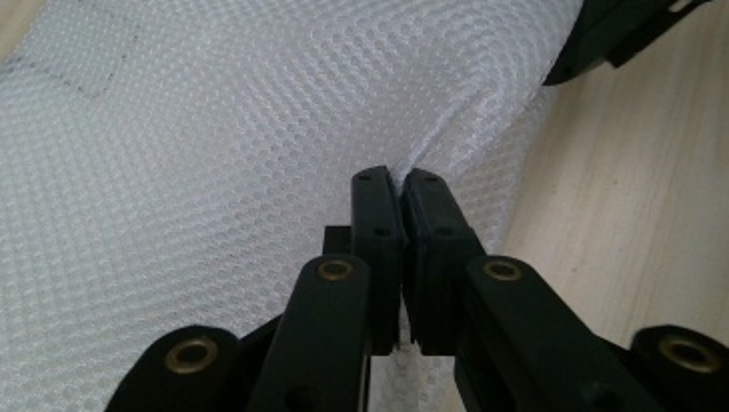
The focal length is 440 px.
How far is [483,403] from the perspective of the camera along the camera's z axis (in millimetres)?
70

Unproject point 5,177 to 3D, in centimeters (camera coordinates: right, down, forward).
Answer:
(-13.0, -1.0, 15.6)

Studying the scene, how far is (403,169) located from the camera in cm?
11.0

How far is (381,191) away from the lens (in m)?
0.10

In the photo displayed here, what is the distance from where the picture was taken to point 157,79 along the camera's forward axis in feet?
0.53

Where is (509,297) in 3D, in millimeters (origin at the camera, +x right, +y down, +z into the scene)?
(22, 14, 67)

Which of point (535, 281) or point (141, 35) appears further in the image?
point (141, 35)

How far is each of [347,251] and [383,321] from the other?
17 mm

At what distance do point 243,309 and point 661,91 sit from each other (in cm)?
16.5

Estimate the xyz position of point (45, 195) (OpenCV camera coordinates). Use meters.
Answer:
(-0.110, -0.004, 0.149)

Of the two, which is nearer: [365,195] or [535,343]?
[535,343]

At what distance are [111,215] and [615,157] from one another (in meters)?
0.17

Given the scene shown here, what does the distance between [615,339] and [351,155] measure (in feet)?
0.33

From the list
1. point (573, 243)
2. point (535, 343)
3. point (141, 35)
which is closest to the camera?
point (535, 343)

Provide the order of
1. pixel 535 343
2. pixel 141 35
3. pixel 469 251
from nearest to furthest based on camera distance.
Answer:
pixel 535 343 → pixel 469 251 → pixel 141 35

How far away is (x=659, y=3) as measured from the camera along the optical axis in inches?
4.27

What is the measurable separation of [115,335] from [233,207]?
4.8cm

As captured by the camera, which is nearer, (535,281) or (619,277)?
(535,281)

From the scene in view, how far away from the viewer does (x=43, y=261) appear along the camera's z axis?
0.14m

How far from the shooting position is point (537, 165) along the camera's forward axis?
153 millimetres

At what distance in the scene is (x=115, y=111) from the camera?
16.1cm

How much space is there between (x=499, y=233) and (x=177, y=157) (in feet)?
0.36

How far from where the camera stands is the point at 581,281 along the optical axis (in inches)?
5.60
